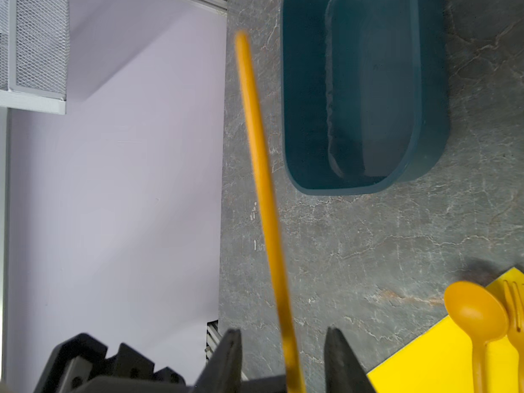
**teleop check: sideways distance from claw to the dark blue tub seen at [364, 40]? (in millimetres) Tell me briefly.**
From here, 92 millimetres right.

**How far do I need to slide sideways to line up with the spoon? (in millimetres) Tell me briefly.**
139 millimetres right, more or less.

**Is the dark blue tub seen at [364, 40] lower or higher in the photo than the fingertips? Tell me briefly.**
In the photo, the dark blue tub seen at [364, 40] appears higher than the fingertips.

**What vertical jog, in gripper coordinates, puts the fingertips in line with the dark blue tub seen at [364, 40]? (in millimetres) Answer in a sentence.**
It's 75 millimetres up.

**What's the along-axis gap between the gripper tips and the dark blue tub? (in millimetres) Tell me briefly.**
277 millimetres more.

